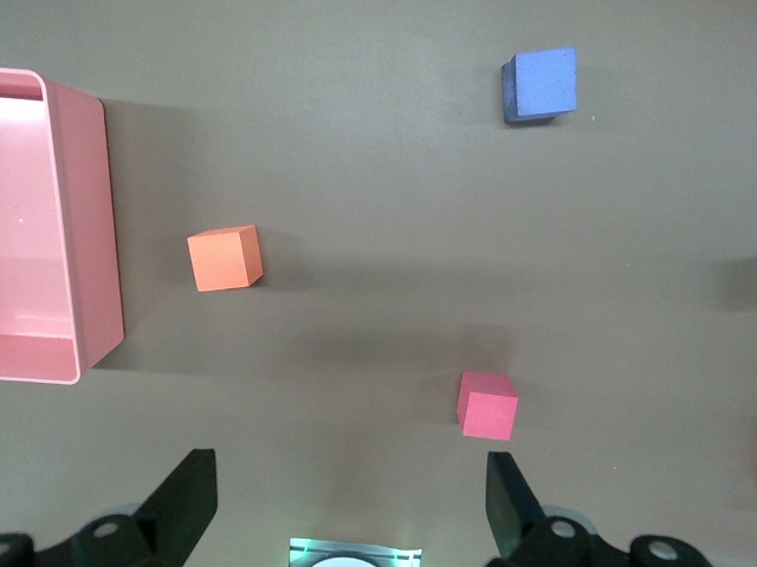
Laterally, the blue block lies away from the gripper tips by 16 cm to the right.
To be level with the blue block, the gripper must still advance 31 cm.
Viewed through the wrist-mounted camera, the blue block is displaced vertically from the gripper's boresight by 24 cm up.
